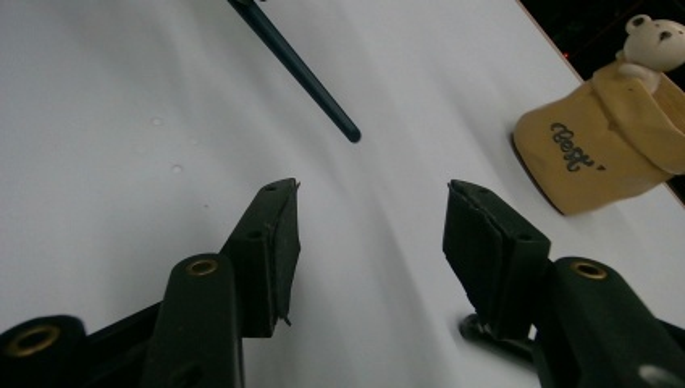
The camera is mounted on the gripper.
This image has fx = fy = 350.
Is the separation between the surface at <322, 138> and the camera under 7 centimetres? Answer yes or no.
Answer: No
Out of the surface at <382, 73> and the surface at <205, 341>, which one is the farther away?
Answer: surface at <382, 73>
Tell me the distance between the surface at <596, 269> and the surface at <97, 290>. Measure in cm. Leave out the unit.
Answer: 12.3
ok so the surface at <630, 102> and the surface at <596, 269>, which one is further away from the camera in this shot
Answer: surface at <630, 102>
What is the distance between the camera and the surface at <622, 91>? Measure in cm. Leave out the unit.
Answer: 18.9
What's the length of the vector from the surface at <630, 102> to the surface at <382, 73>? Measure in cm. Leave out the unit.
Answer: 13.6
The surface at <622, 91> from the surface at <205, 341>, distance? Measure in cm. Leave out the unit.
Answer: 23.4
